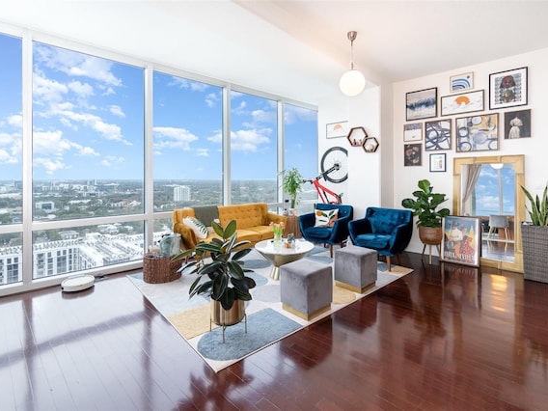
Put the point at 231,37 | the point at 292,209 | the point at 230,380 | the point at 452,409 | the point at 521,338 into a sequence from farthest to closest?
the point at 292,209 → the point at 231,37 → the point at 521,338 → the point at 230,380 → the point at 452,409

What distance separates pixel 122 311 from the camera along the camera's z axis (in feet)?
10.6

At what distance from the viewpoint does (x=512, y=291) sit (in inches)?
138

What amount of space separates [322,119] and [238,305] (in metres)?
5.38

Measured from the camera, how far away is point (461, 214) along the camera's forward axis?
15.7 ft

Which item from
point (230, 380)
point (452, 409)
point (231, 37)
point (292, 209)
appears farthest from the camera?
point (292, 209)

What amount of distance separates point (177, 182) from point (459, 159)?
487cm

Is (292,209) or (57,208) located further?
(292,209)

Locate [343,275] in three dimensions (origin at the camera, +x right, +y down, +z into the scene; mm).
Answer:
(895, 890, 3706)

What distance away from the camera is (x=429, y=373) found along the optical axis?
2.08 metres

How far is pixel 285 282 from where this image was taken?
3088 millimetres

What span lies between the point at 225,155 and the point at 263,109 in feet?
5.08

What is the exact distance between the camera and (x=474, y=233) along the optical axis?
14.8 ft

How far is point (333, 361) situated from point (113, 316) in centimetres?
227

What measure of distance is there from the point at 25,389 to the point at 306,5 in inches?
161

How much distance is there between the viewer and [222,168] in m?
5.90

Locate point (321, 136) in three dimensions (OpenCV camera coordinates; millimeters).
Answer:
(1152, -1651, 6988)

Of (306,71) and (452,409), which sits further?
(306,71)

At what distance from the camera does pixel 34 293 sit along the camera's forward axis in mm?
3793

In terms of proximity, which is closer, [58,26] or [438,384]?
[438,384]

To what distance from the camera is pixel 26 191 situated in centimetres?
390

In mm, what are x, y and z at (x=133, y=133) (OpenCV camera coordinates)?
(-2253, -1159, 4850)

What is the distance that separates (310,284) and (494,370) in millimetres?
1551
